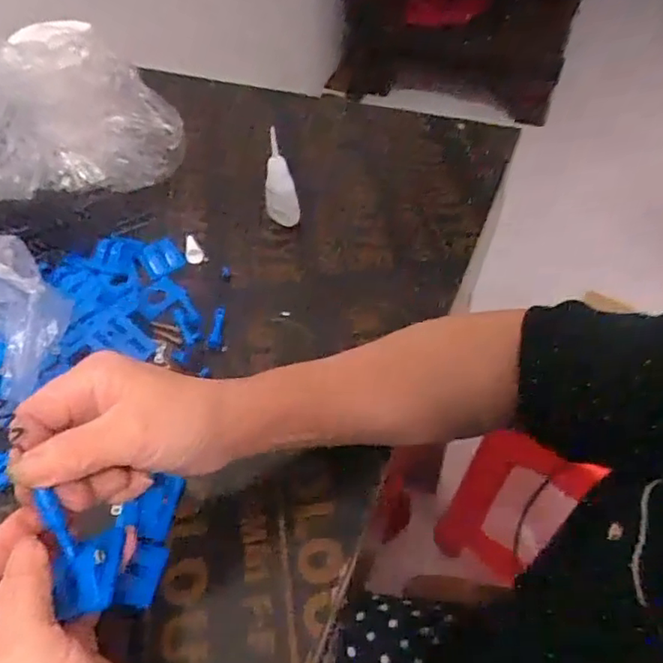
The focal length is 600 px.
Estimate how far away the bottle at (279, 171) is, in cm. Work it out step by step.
Opposite edges: (270, 126), (290, 227)
Physical span ≈ 9.3 cm
Apparent span = √((290 − 270)² + (227 − 126)²) = 103 px
Depth = focal length × physical span / apparent span = 600 × 9.3 / 103 = 54.2 cm
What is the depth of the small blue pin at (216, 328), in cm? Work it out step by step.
Opposite edges: (218, 307), (214, 350)
Physical span ≈ 3.5 cm
Apparent span = √((218 − 214)² + (350 − 307)²) = 43 px
Depth = focal length × physical span / apparent span = 600 × 3.5 / 43 = 48.8 cm
